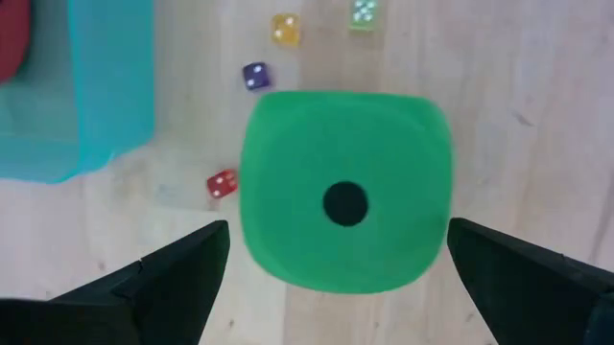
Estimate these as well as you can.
- the spot at pixel (117, 223) observed depth: 204 mm
- depth of the spot at pixel (460, 106): 170 mm
- the spot at pixel (373, 41) z-depth: 168 mm
- the spot at pixel (544, 41) camera depth: 160 mm
